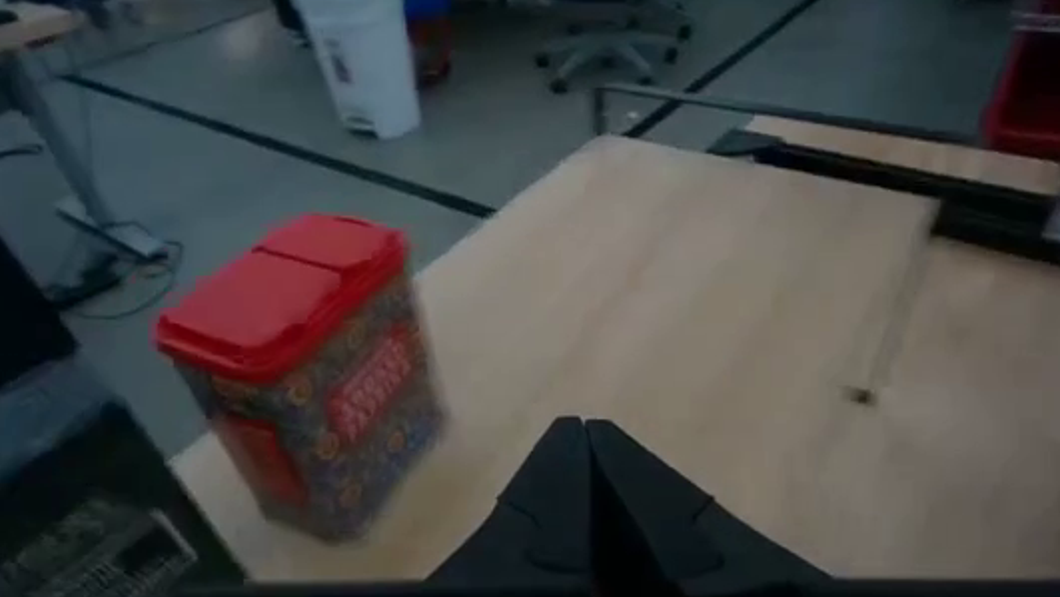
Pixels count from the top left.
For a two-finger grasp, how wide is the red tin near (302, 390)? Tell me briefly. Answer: The real-world width of the red tin near (302, 390) is close to 6.7 cm.
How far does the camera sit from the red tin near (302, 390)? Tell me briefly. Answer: The camera is separated from the red tin near (302, 390) by 17.0 cm.
